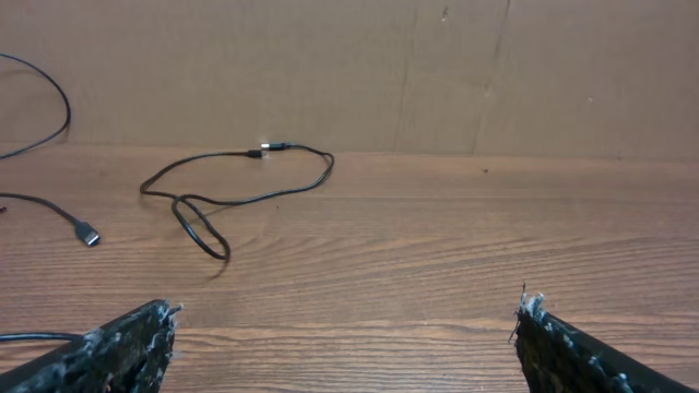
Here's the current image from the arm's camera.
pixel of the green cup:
no green cup in this image
brown cardboard wall pixel:
(x=360, y=66)
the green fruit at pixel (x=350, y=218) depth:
not found
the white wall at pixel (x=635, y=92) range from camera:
no white wall in this image
